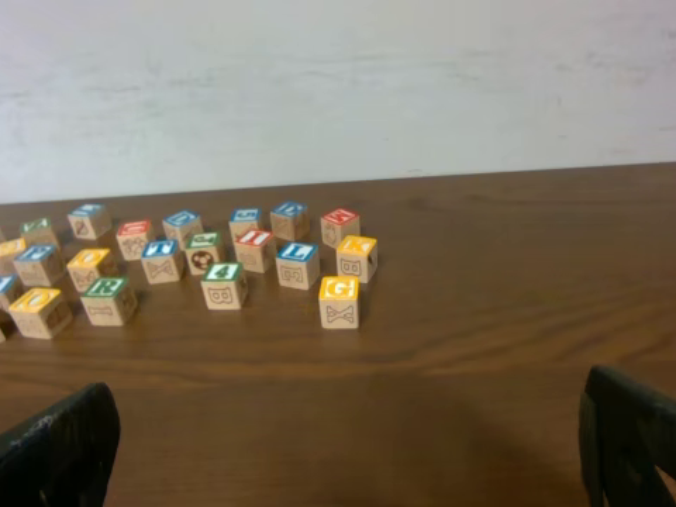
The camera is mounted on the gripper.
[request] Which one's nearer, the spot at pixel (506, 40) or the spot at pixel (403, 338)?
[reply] the spot at pixel (403, 338)
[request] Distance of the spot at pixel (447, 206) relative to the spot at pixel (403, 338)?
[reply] approximately 23.3 centimeters
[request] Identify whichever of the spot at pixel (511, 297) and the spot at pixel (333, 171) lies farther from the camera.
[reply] the spot at pixel (333, 171)
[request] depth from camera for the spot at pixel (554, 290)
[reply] approximately 38.6 centimeters
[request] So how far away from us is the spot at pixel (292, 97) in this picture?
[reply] approximately 56.4 centimeters
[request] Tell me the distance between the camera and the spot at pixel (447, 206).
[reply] approximately 53.4 centimeters
